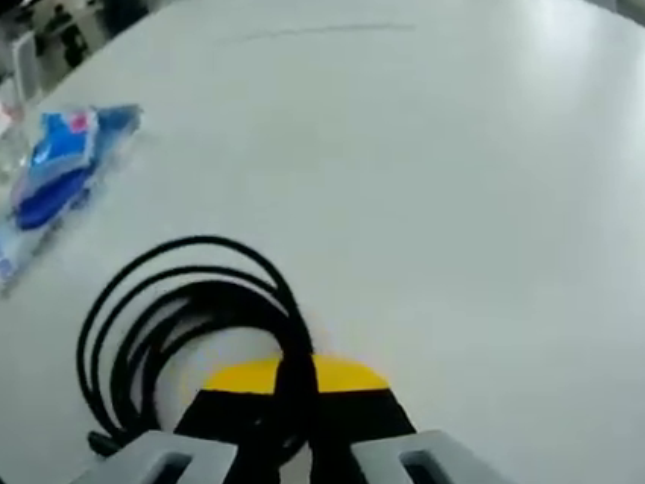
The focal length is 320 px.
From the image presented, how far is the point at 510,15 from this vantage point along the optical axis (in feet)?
1.238

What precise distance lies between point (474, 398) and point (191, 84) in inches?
14.91

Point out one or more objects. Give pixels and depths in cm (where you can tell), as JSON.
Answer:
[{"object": "cable", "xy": [182, 330]}, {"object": "desk", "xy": [513, 161], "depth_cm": 19.2}]

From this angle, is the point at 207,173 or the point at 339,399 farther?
the point at 207,173

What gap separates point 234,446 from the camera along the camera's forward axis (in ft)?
0.190

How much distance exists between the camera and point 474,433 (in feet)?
0.360

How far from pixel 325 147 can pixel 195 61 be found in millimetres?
278

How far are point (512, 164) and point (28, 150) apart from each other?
55.0 centimetres

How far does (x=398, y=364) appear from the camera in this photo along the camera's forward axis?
0.436ft

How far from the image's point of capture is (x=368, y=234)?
0.173 m

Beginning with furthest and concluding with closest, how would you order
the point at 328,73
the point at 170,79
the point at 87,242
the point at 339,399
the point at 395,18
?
1. the point at 395,18
2. the point at 170,79
3. the point at 328,73
4. the point at 87,242
5. the point at 339,399

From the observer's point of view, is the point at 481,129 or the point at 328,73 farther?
the point at 328,73

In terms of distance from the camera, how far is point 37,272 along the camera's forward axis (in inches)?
7.08

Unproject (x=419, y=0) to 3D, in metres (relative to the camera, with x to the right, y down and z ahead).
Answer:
(0.183, -0.404, 0.420)

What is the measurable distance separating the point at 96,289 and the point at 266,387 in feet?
0.504

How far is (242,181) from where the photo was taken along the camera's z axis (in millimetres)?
208

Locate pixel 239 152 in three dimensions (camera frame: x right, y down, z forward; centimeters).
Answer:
(-6.1, -6.6, 22.5)

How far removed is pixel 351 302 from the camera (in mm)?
153
